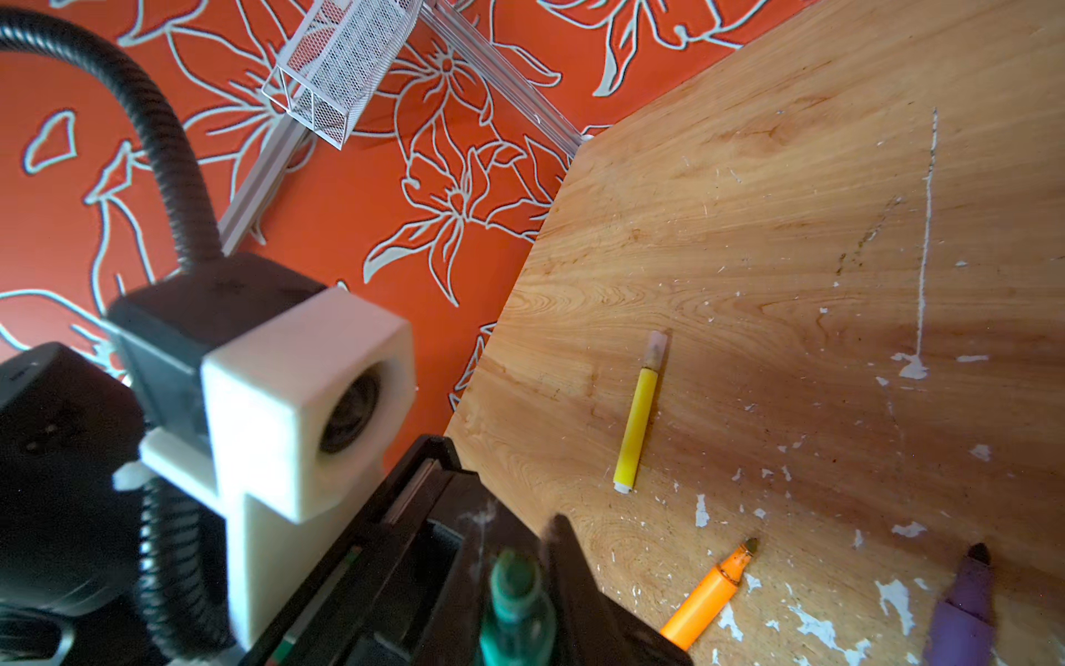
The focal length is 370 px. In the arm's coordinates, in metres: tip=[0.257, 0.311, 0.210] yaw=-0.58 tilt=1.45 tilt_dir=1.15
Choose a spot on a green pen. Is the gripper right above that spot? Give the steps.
Green pen: pixel (516, 611)
Spot straight below the gripper: (516, 535)
Offset right in the picture ≈ 0.017 m
Offset up in the picture ≈ -0.021 m
Picture right, in the arm's axes = (cos(yaw), sin(yaw)) = (cos(-0.58), sin(-0.58)) = (0.836, -0.548)
Picture up, in the arm's axes = (-sin(yaw), cos(yaw)) = (0.548, 0.836)
Move = offset right · picture right + offset up · picture up = 0.017 · (0.836, -0.548) + (-0.021) · (0.548, 0.836) = (0.003, -0.027) m
New position = tip + move = (0.257, 0.311) + (0.003, -0.027) = (0.260, 0.284) m
Length of the move = √(0.003² + (-0.027)²) = 0.027 m
Lined up (within 0.02 m)? 0.027 ≥ 0.02, so no
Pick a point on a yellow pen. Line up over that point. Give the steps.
Yellow pen: pixel (637, 426)
Spot straight below the gripper: (516, 535)
Offset right in the picture ≈ -0.067 m (measured in the arm's xy plane; from this camera angle, the point appears right of the landing spot)
Offset up in the picture ≈ 0.153 m
Picture right, in the arm's axes = (cos(yaw), sin(yaw)) = (cos(-0.58), sin(-0.58)) = (0.836, -0.548)
Picture up, in the arm's axes = (-sin(yaw), cos(yaw)) = (0.548, 0.836)
Move = offset right · picture right + offset up · picture up = -0.067 · (0.836, -0.548) + 0.153 · (0.548, 0.836) = (0.028, 0.165) m
New position = tip + move = (0.257, 0.311) + (0.028, 0.165) = (0.285, 0.476) m
Length of the move = √(0.028² + 0.165²) = 0.167 m
Already lined up (within 0.02 m)? 0.167 ≥ 0.02, so no
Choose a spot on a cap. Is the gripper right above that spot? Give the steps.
Cap: pixel (656, 348)
Spot straight below the gripper: (516, 535)
Offset right in the picture ≈ -0.026 m (measured in the arm's xy plane; from this camera angle, the point appears right of the landing spot)
Offset up in the picture ≈ 0.208 m
Picture right, in the arm's axes = (cos(yaw), sin(yaw)) = (cos(-0.58), sin(-0.58)) = (0.836, -0.548)
Picture up, in the arm's axes = (-sin(yaw), cos(yaw)) = (0.548, 0.836)
Move = offset right · picture right + offset up · picture up = -0.026 · (0.836, -0.548) + 0.208 · (0.548, 0.836) = (0.092, 0.188) m
New position = tip + move = (0.257, 0.311) + (0.092, 0.188) = (0.349, 0.499) m
Length of the move = √(0.092² + 0.188²) = 0.209 m
Lined up (within 0.02 m)? 0.209 ≥ 0.02, so no
